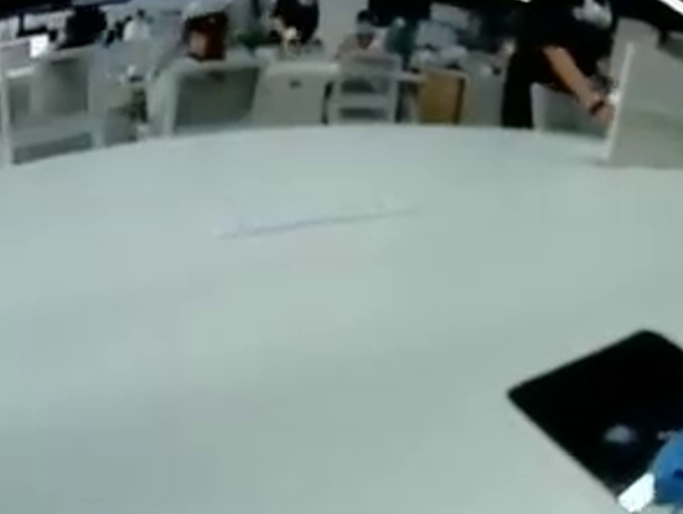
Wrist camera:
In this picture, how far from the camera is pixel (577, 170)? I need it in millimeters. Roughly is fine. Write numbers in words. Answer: one thousand one hundred six millimetres
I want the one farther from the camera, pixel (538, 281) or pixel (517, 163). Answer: pixel (517, 163)
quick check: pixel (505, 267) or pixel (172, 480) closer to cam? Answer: pixel (172, 480)
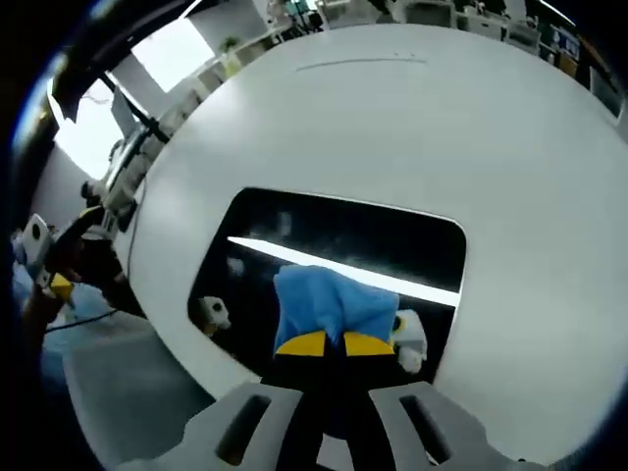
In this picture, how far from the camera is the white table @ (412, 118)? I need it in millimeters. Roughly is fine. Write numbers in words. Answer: one hundred ninety-one millimetres
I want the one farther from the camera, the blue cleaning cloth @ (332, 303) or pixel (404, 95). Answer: pixel (404, 95)
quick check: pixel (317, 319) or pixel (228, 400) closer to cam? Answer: pixel (228, 400)
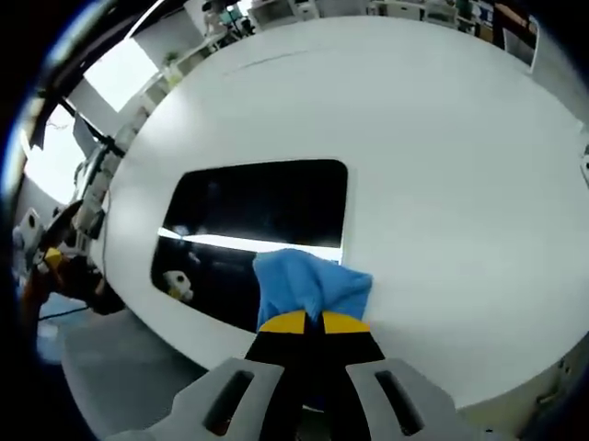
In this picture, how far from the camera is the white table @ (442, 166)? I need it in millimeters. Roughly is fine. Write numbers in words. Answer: one hundred forty-one millimetres
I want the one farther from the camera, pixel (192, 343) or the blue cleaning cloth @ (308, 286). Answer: pixel (192, 343)
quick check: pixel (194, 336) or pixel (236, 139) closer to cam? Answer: pixel (194, 336)
